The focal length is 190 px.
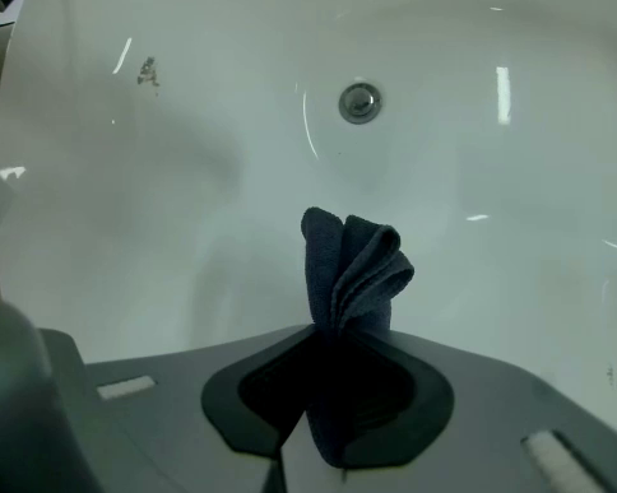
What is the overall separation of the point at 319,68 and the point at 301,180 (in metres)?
0.19

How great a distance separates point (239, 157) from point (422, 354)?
0.974ft

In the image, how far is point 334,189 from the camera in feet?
0.98

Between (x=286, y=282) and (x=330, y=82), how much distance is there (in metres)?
0.33

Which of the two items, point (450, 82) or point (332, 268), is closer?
point (332, 268)

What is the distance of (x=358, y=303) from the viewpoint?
0.10m

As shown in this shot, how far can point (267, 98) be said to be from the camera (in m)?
0.24

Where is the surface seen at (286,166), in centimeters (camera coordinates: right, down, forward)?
(-3.7, -12.4, 28.7)

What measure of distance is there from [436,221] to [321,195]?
181 millimetres

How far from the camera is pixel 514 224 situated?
17.6 centimetres

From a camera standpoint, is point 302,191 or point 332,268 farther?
point 302,191

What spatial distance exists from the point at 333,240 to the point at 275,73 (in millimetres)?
284

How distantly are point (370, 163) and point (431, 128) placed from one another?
0.11m

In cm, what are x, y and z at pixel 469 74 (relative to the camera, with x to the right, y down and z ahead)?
(22.5, -24.7, 15.5)

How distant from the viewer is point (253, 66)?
0.681 ft

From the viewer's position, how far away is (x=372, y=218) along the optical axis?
0.28 meters

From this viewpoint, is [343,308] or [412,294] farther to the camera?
[412,294]

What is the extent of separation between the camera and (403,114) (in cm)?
22.6

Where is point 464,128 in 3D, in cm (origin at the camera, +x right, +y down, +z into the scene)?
(21.5, -16.5, 18.7)

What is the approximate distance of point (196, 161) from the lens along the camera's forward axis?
240mm

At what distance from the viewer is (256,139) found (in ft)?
0.84
